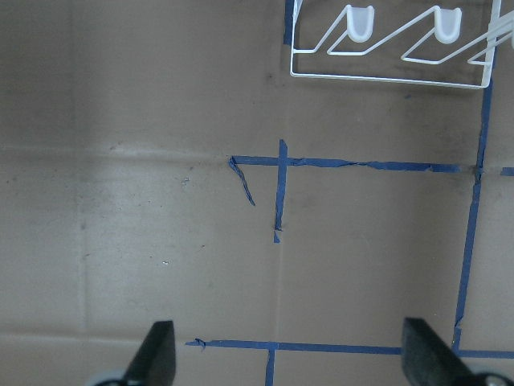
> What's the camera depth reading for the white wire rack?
Approximately 27.6 centimetres
